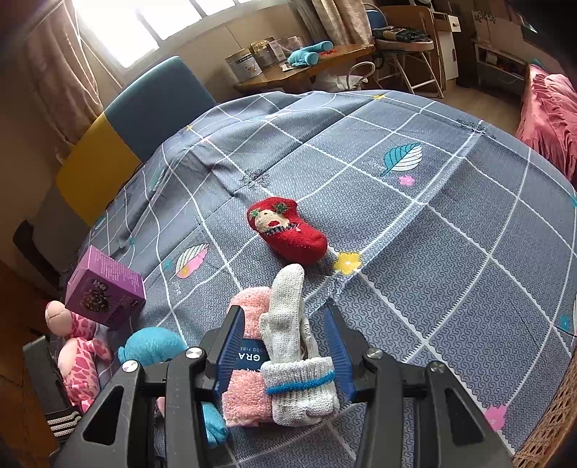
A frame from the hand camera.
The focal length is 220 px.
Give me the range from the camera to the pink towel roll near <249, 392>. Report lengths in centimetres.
13.5 cm
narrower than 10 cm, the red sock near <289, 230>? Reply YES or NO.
YES
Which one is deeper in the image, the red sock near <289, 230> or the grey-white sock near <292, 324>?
The red sock
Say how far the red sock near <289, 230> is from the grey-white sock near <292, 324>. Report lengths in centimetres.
9.8 cm
